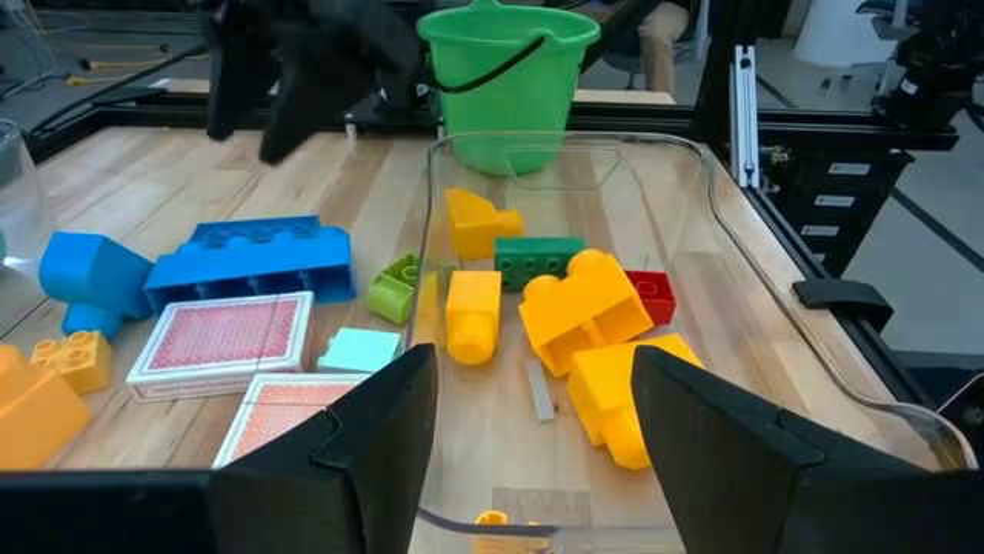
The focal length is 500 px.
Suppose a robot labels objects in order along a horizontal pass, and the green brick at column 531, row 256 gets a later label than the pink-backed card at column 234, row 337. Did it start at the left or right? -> Left.
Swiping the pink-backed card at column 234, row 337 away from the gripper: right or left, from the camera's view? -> Left.
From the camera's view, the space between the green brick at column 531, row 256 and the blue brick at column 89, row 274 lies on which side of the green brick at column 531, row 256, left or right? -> Left.
